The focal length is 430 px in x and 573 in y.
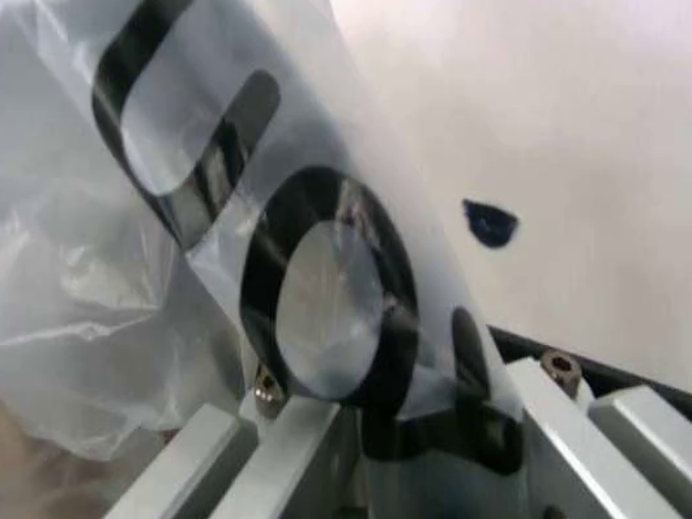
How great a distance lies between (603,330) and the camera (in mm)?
480

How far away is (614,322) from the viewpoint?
468mm

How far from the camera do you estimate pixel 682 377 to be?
0.445 metres

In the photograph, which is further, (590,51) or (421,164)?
(421,164)

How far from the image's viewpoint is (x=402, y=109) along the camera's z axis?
1.735ft

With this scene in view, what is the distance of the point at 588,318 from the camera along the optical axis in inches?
19.16

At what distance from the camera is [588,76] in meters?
0.383

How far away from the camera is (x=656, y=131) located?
36.8 cm

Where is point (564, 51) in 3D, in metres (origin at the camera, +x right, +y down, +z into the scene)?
(0.200, -0.143, 0.387)

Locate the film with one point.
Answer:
(183, 188)

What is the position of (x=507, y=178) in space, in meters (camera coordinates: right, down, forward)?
(0.180, -0.068, 0.477)

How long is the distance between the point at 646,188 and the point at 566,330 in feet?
0.542

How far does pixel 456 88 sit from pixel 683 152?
21.0cm

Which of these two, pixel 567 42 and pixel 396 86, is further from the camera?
pixel 396 86

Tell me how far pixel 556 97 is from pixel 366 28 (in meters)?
0.226

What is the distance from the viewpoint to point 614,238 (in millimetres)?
431

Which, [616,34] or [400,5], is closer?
[616,34]

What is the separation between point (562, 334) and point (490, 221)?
0.439 ft
